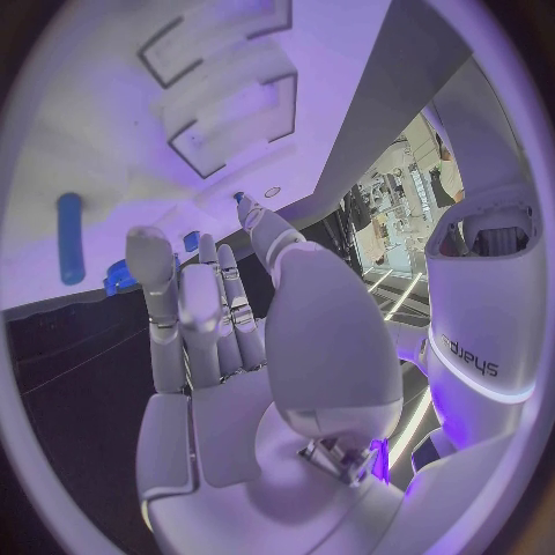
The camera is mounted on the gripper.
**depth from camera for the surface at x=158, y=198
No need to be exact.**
about 4 inches

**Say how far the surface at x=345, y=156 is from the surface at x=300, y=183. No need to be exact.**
about 3 inches

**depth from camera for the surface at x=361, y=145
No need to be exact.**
about 7 inches

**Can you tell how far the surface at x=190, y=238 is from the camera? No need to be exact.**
about 7 inches

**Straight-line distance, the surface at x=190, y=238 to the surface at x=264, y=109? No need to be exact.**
about 6 inches

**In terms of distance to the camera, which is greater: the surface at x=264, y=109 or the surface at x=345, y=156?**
the surface at x=345, y=156

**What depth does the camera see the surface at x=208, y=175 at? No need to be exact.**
about 4 inches

